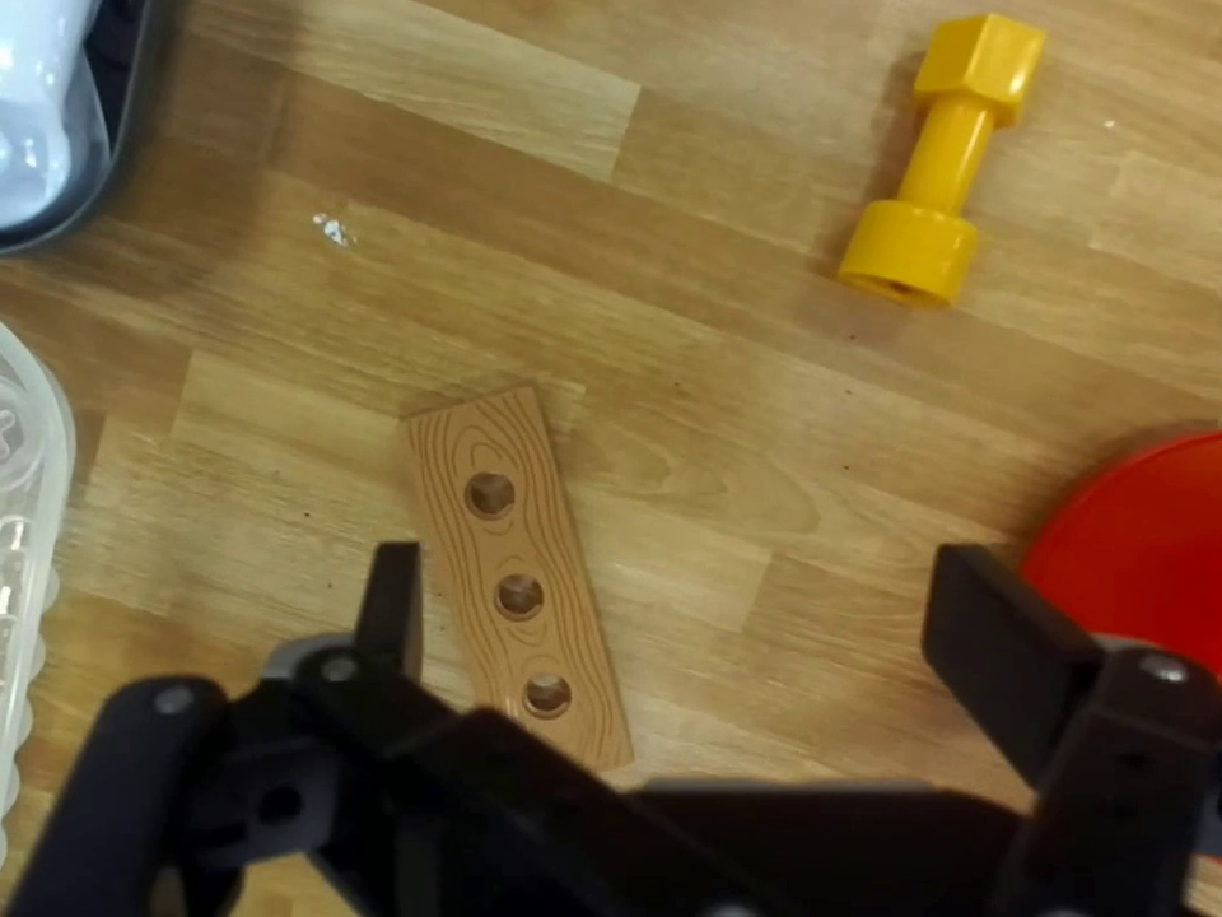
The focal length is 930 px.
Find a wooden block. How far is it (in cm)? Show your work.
Pixel: (500, 536)
Endpoints: (453, 609), (584, 571)
Size in pixels = sqrt((584 - 453)^2 + (609 - 571)^2) = 136 px
Actual size: about 3.8 cm
Distance from the camera = focal length * actual size / size in pixels = 930 * 3.8 / 136 = 26.0 cm
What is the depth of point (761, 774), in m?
0.275
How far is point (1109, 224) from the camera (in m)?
0.251
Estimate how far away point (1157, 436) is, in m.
0.258
